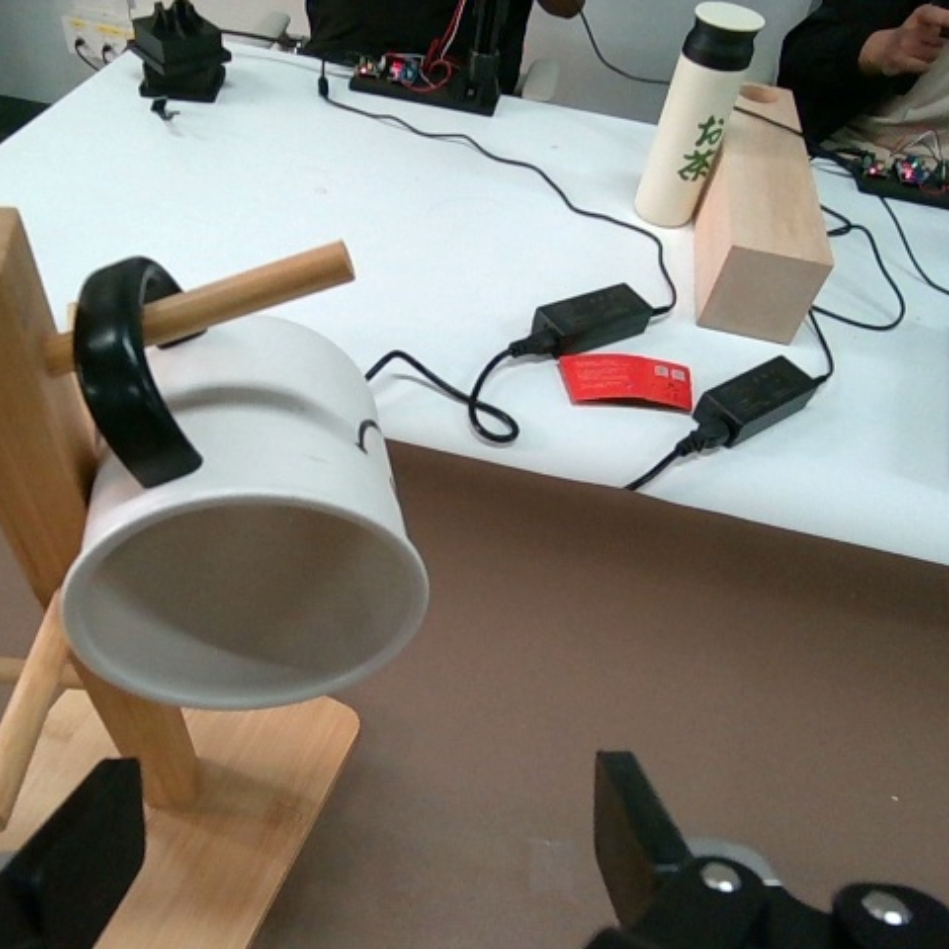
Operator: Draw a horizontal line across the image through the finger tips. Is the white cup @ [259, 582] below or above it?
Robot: above
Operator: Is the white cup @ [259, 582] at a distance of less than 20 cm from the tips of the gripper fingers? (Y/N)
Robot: Y
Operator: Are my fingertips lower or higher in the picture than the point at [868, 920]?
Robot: higher
